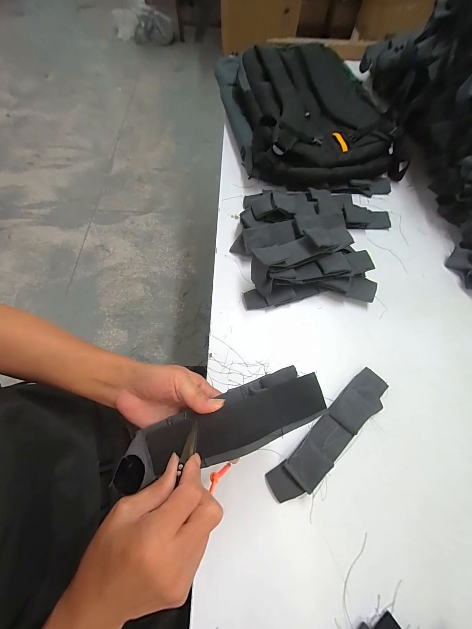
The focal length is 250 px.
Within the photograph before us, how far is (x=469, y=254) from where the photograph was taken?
0.473 metres

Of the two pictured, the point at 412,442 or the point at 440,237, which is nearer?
the point at 412,442

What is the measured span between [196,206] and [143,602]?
1.793m

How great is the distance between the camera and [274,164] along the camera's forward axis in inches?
20.18

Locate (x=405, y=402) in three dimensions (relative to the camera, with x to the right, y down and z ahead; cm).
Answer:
(25.9, 13.5, 37.9)

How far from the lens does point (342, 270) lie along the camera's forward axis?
1.389ft

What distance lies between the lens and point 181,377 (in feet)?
0.780

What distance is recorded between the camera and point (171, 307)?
132.2 centimetres

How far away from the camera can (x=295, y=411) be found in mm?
236

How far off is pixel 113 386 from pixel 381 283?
1.543 feet

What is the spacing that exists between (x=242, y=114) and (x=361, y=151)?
324mm

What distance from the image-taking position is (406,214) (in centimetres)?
55.8

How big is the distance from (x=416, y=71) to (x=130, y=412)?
0.875 meters

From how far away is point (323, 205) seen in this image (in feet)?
1.614

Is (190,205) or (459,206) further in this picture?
(190,205)

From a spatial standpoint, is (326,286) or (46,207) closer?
(326,286)

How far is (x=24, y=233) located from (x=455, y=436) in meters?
2.297

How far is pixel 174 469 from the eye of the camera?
8.56 inches

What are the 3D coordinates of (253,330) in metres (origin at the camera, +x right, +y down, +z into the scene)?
(0.030, 0.027, 0.428)

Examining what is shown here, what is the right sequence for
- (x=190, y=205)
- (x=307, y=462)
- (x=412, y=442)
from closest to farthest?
1. (x=307, y=462)
2. (x=412, y=442)
3. (x=190, y=205)

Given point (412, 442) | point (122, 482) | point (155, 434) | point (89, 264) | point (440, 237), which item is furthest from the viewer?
point (89, 264)

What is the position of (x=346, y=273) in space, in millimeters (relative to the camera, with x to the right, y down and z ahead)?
(191, -70, 426)

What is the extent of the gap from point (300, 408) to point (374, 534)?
0.243 meters
